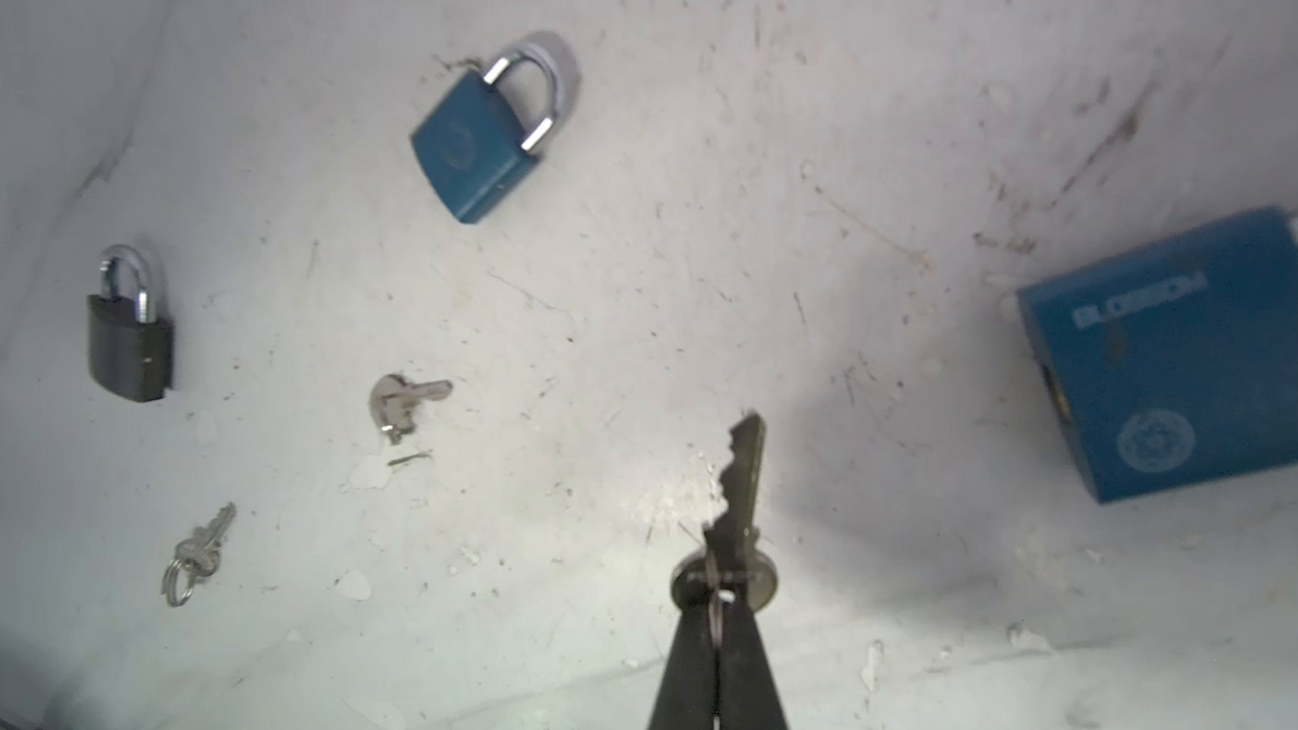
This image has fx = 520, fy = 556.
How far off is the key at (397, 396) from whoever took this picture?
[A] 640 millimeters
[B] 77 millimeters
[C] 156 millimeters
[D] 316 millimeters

C

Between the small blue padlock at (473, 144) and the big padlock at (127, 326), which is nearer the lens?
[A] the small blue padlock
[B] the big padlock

A

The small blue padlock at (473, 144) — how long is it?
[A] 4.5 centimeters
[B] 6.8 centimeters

A

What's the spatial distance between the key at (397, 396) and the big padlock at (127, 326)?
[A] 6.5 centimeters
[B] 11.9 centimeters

B

